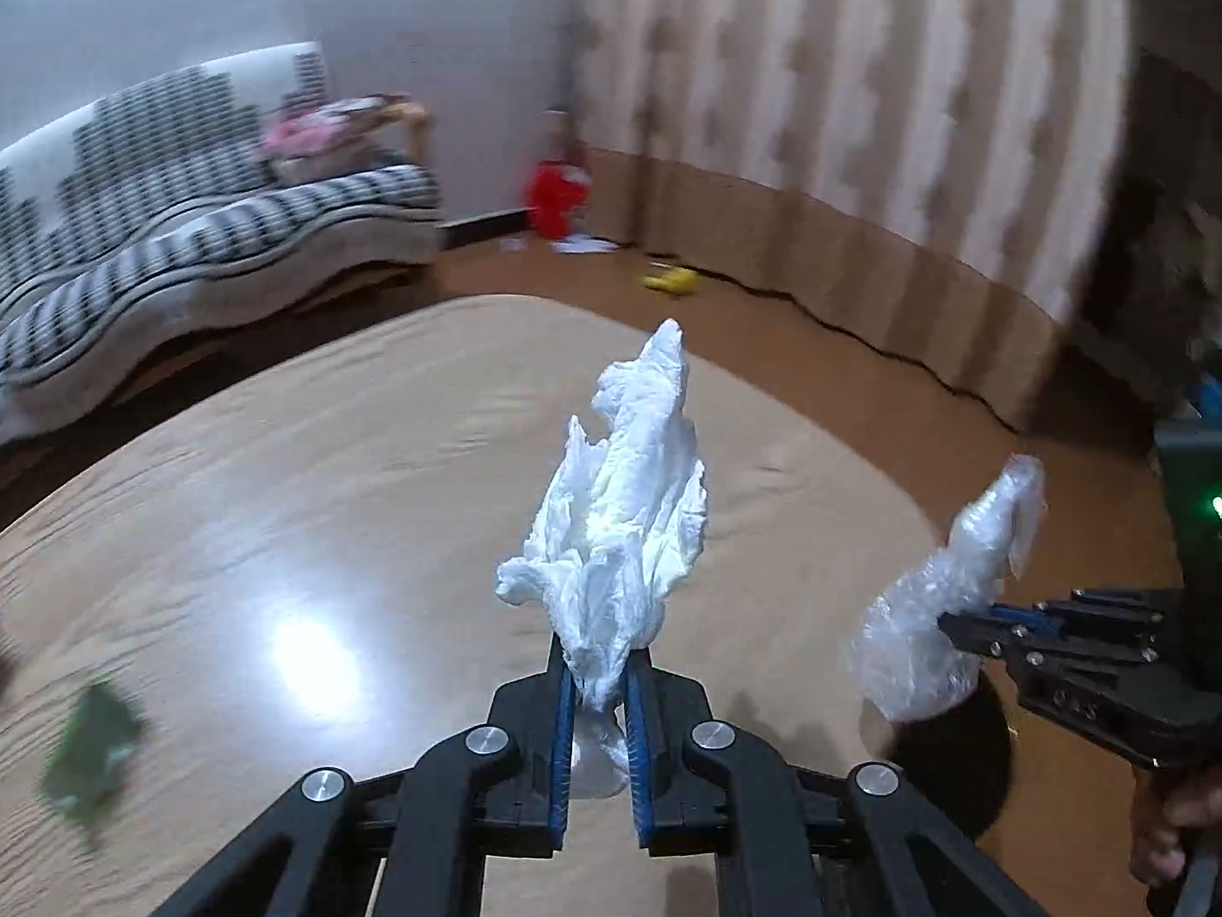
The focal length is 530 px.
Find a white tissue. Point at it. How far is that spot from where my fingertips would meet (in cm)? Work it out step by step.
Where the fingertips would meet: pixel (589, 643), depth ~ 13.1 cm
White tissue: pixel (615, 535), depth ~ 11.4 cm
Forward = object depth - fingertip depth = 11.4 - 13.1 = -1.7 cm
Right of the fingertips ~ 0.6 cm
Down from the fingertips ~ -2.8 cm
Total distance = sqrt(forward**2 + right**2 + down**2) = sqrt((-1.7)**2 + 0.6**2 + (-2.8)**2) = 3.3 cm
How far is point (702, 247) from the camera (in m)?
1.82
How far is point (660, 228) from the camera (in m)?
1.89
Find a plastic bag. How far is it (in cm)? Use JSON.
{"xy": [907, 668], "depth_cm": 19.9}
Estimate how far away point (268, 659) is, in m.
0.22
